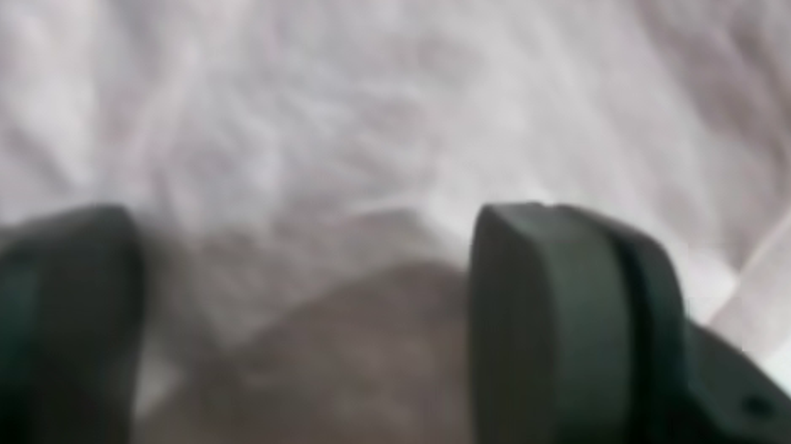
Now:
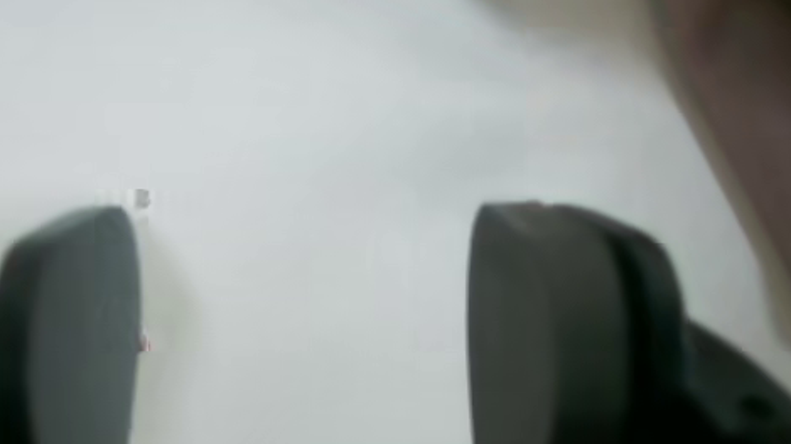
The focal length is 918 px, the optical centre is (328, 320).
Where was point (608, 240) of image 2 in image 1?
on the gripper
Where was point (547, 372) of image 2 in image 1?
on the gripper
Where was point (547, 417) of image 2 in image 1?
on the gripper
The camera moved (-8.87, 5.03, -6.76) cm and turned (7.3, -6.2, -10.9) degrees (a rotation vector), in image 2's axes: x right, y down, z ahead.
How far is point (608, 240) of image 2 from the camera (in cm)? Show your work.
Match in image 1: it moves with the camera, so can't triangulate
Depth by eye ~ 9.1 cm
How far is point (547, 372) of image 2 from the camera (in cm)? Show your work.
Match in image 1: it moves with the camera, so can't triangulate
Depth by eye ~ 8.6 cm
